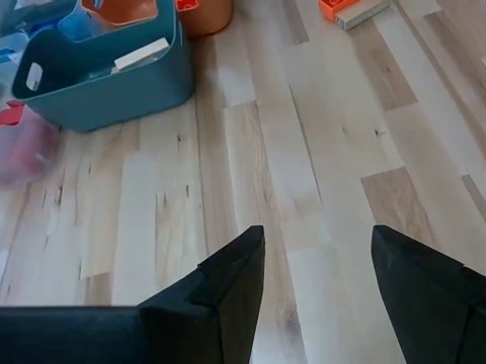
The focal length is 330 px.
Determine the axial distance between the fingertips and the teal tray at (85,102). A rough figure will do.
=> Roughly 12 inches.
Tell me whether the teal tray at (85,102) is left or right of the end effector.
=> Left, as far as I can tell.
